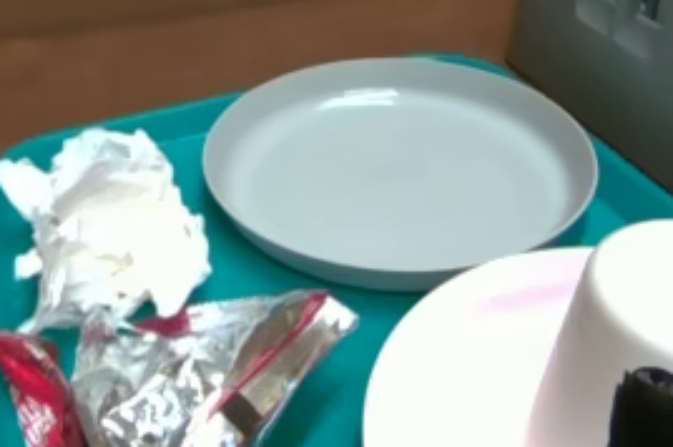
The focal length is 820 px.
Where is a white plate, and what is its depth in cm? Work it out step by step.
Location: (400, 169)
Opposite edges: (207, 174), (596, 174)
Apparent size = 596 - 207 = 389 px
Physical size ≈ 18.5 cm
Depth = focal length × physical size / apparent size = 820 × 18.5 / 389 = 39.0 cm
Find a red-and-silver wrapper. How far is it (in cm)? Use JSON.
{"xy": [187, 382], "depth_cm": 27.4}
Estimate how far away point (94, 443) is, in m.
0.261
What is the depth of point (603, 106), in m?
0.441
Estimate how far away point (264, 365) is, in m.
0.274
